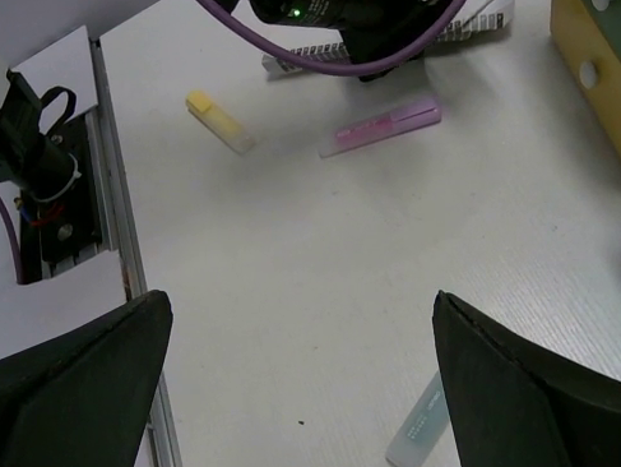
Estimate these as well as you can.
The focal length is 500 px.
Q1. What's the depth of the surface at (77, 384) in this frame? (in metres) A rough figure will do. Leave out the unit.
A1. 0.09

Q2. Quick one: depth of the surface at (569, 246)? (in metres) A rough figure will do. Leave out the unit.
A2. 0.36

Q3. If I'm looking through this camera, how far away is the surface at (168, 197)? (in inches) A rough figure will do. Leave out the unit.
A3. 21

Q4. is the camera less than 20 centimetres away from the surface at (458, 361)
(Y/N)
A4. Y

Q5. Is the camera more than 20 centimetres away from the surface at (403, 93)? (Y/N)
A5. Y

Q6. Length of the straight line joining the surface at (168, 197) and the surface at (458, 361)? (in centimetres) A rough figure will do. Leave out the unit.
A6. 45

